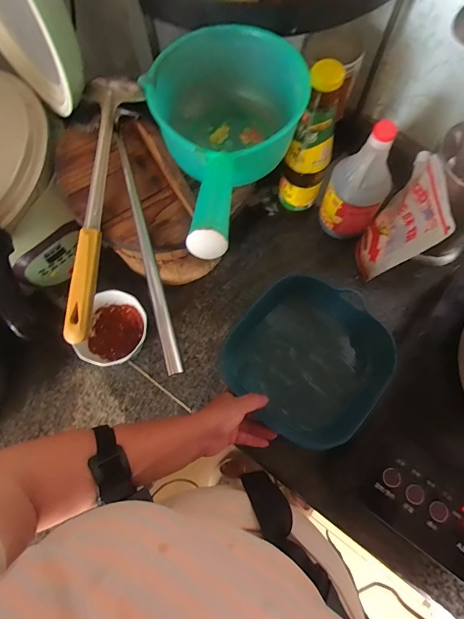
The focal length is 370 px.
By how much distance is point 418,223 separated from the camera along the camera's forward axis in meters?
0.513

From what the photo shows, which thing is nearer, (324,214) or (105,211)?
(105,211)

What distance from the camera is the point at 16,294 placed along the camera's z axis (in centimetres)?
63.5

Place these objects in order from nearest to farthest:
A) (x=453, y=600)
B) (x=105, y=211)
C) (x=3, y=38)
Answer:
(x=105, y=211) < (x=453, y=600) < (x=3, y=38)

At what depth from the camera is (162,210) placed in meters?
0.439

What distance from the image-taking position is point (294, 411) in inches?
21.19

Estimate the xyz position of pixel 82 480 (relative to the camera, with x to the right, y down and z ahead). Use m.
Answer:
(-0.148, 0.169, 0.363)

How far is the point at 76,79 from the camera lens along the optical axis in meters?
0.400

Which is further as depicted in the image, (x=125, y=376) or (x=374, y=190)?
(x=125, y=376)

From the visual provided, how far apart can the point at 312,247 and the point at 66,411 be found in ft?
1.645

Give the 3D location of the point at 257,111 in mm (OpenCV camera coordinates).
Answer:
(33, -249, 462)

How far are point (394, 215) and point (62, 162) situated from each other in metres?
0.480

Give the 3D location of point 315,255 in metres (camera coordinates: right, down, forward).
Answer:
(0.152, -0.099, 0.665)

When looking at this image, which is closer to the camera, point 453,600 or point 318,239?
point 453,600

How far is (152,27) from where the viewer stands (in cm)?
47.6

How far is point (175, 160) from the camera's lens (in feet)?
1.354

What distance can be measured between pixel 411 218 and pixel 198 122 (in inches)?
12.90

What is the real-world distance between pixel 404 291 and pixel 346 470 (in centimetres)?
31.5

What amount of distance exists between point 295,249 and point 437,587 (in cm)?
53.5

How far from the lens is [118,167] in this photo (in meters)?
0.451

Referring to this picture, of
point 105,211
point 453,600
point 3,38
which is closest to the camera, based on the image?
point 105,211

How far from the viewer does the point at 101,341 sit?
1.979ft

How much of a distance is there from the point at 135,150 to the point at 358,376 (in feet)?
1.462
